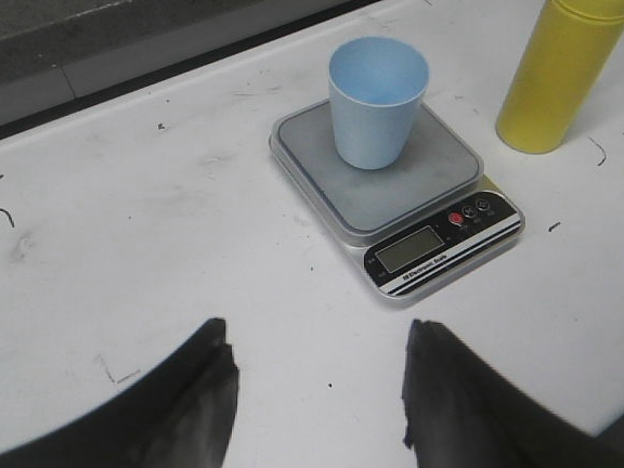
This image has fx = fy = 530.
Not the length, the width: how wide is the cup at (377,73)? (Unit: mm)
My estimate is 66 millimeters.
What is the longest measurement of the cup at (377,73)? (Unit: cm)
Roughly 10.0 centimeters at its longest.
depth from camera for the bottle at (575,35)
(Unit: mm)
Around 404 millimeters.
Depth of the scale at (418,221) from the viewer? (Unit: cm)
Around 43.5 centimeters.
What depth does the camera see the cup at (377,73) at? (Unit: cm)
The depth is 42.2 centimeters.
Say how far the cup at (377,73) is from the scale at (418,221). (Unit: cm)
Estimated: 12.3 centimeters.
